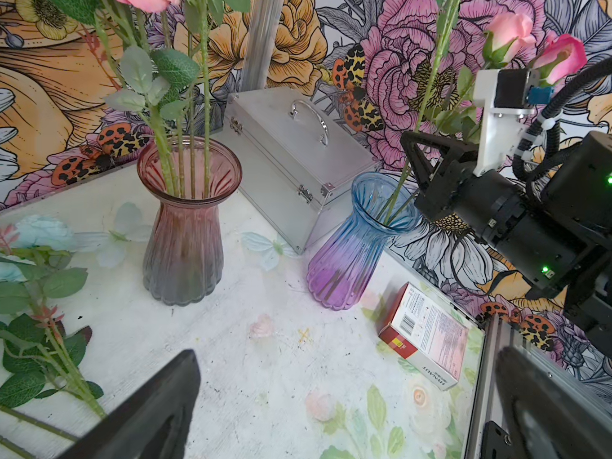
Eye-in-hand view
Let me know the depth of the blue-and-purple vase at column 352, row 238. (Unit: mm)
Estimated at 439 mm.
